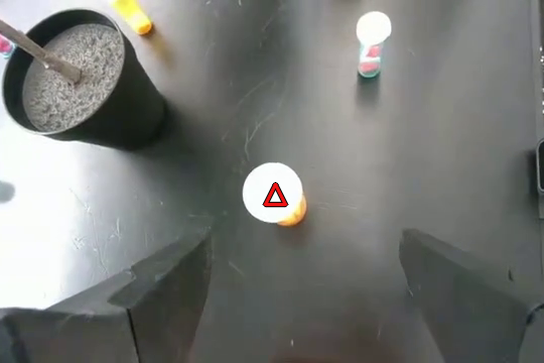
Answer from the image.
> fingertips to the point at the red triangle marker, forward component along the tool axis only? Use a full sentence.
The approach depth from the fingertips to the point at the red triangle marker is about 5.5 inches.
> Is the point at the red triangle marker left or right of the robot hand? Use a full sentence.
Relative to the gripper, the point at the red triangle marker is on the left.
